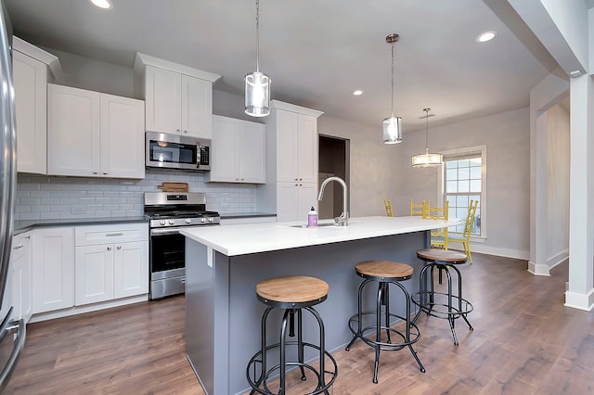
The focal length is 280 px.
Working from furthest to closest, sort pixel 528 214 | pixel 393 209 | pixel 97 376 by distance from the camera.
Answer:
1. pixel 393 209
2. pixel 528 214
3. pixel 97 376

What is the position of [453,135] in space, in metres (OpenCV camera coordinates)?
(3.40, -1.34, 6.03)

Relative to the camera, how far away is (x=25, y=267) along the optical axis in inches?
90.9

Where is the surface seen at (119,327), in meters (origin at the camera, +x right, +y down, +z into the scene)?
(-1.56, 1.14, 2.43)

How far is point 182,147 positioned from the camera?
3.46m

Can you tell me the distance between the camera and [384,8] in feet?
7.79

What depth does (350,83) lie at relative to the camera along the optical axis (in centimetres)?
394

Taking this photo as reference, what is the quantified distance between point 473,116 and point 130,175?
19.9ft

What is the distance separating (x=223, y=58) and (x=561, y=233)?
6.41 meters

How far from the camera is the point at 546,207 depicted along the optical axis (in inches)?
165

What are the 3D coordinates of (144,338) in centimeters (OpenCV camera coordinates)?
(-123, 114, 223)

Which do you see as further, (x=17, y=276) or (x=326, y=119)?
(x=326, y=119)

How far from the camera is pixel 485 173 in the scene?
5574 mm

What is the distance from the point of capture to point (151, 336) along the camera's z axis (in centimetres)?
227

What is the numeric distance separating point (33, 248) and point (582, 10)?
5.64 m

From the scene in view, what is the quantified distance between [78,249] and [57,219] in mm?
630

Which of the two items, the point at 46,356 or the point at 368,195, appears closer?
the point at 46,356

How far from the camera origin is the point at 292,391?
1618mm

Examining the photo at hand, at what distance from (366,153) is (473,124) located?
7.26ft

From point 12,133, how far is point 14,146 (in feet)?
0.09

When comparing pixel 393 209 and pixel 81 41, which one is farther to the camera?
pixel 393 209

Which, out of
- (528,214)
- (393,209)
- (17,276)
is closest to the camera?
(17,276)

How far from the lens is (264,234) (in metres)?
1.70
